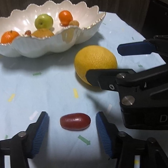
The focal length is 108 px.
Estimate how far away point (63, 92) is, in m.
0.147
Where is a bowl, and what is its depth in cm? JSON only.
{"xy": [42, 49], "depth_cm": 15.0}
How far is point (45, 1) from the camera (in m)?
0.471
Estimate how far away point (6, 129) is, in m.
0.112
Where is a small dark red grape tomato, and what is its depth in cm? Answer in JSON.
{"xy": [75, 121], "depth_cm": 10.9}
